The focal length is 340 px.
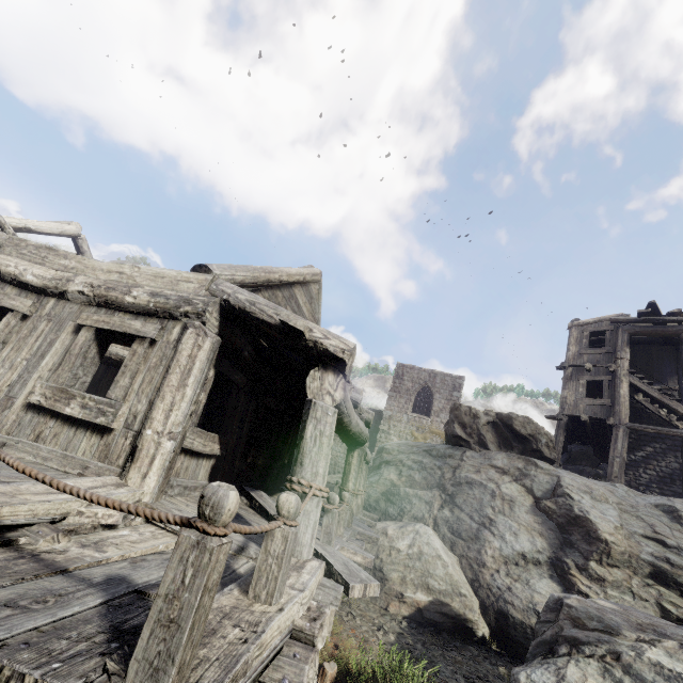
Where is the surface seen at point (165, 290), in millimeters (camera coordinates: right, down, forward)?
(-2661, -768, 5176)

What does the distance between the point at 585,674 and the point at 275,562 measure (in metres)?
4.79

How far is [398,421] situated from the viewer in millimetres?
29422

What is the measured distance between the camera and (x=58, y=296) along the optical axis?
5426 mm

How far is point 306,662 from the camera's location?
2.09 meters

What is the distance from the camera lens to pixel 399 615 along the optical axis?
9.27 meters

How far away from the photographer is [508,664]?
27.1ft

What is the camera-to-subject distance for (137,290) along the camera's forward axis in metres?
5.15

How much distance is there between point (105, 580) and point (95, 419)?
97.8 inches

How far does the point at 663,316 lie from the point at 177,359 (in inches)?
836

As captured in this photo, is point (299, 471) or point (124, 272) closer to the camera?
point (299, 471)

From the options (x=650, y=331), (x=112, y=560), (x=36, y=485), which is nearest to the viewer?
(x=112, y=560)

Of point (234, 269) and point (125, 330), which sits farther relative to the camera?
point (234, 269)

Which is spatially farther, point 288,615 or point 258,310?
point 258,310

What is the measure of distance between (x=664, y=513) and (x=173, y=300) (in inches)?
587

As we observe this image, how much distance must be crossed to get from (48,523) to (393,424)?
1104 inches

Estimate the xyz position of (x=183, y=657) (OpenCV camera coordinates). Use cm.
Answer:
(-65, 131, 141)

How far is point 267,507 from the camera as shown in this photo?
5789 mm

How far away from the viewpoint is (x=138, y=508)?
180 centimetres

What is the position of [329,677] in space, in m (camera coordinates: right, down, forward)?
(-0.21, 5.66, 5.75)

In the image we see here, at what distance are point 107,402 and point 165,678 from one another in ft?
12.7

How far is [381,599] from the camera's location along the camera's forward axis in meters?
9.57

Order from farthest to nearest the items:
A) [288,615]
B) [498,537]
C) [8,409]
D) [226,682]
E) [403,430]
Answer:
[403,430], [498,537], [8,409], [288,615], [226,682]
